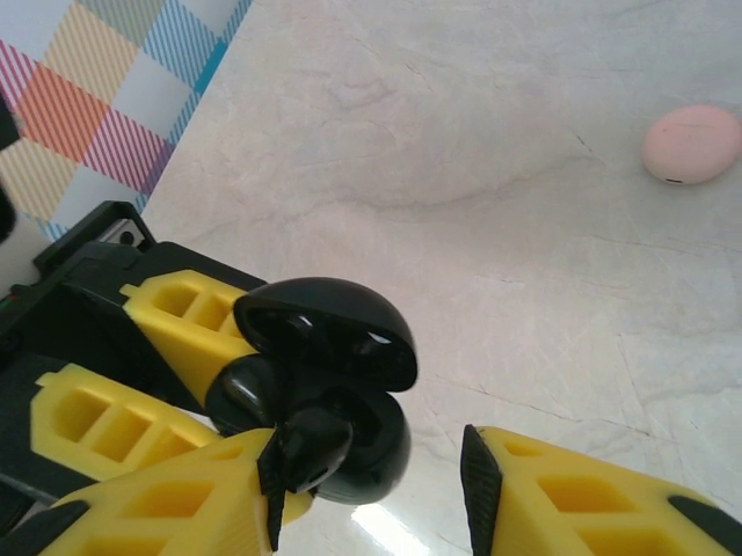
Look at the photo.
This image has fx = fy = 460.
Suppose a cable pulls the small pink disc at <693, 144> and the lid at <333, 324> toward the lens at the same speed. Does the small pink disc at <693, 144> arrive first?
Answer:
No.
If a banner gradually covered the image from the bottom up, which of the small pink disc at <693, 144> or the lid at <333, 324> would be hidden first?
Answer:
The lid.
Suppose an object were set at the exact midpoint of the small pink disc at <693, 144> and the lid at <333, 324>. Would it show up left of the small pink disc at <693, 144> in the image?
Answer:
Yes.
If paper is unrolled rightward across the image from beyond both, which of the small pink disc at <693, 144> or the lid at <333, 324> vanishes under it first?
Answer:
The lid.
